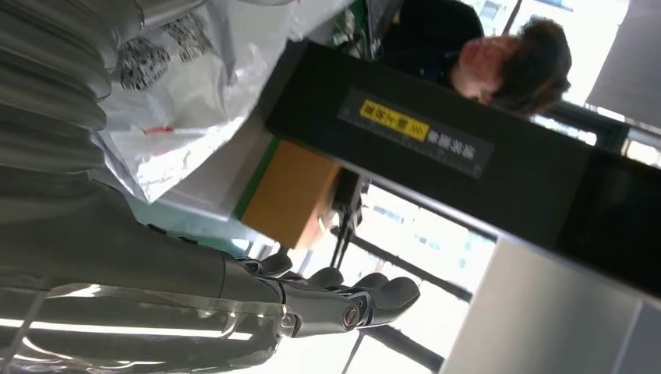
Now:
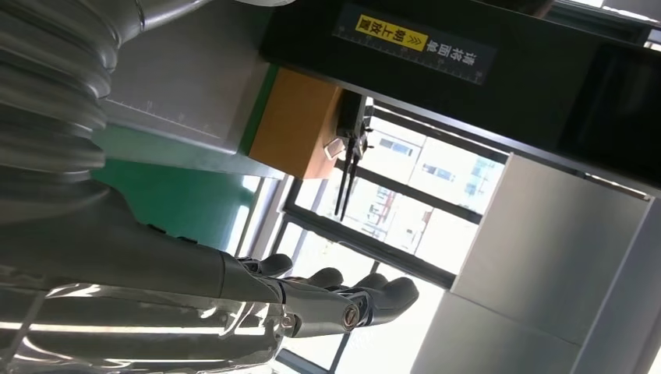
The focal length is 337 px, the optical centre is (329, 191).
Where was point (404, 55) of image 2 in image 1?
[405, 143]
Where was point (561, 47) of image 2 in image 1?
[556, 150]
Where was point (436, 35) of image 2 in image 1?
[437, 126]
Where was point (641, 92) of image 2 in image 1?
[635, 200]
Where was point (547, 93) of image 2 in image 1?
[544, 193]
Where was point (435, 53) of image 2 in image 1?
[435, 144]
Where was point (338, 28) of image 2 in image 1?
[343, 111]
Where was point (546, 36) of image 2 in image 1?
[541, 138]
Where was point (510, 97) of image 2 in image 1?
[507, 192]
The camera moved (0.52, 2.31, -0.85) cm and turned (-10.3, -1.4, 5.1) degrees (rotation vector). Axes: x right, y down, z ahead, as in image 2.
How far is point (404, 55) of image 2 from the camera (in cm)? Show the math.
Match in image 1: (405, 143)
Lens distortion: small
With the camera's turn undone = (405, 143) rotated by (10.3, 1.4, -5.1) degrees = (410, 71)
Shift in y = 71 − 55 = 16 px
Pixels from centre = 71 − 191 = -120 px
Depth = (focal length × move down − pixels from centre × move ahead) / shift = (337 × 2.31 − (-120) × (-0.85)) / 16 = (778.47 − 102) / 16 = 676.47 / 16 = 42.3 cm
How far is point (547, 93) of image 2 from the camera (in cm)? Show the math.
Match in image 1: (544, 193)
Lens distortion: small
With the camera's turn undone = (544, 193) rotated by (10.3, 1.4, -5.1) degrees = (557, 111)
Shift in y = 111 − 93 = 18 px
Pixels from centre = 111 − 191 = -80 px
Depth = (focal length × move down − pixels from centre × move ahead) / shift = (337 × 2.31 − (-80) × (-0.85)) / 18 = (778.47 − 68) / 18 = 710.47 / 18 = 39.5 cm
